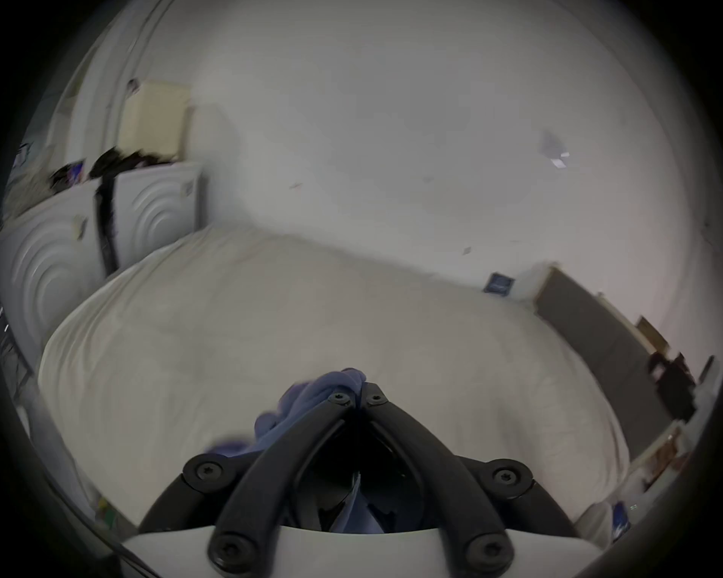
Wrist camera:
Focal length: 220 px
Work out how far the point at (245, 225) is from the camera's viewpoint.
I'd estimate 44.9in.
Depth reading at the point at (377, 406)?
It's about 3.3in away.
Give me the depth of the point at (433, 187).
It's about 37.8in away.
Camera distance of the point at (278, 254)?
The point at (278, 254) sits about 33.4in away.
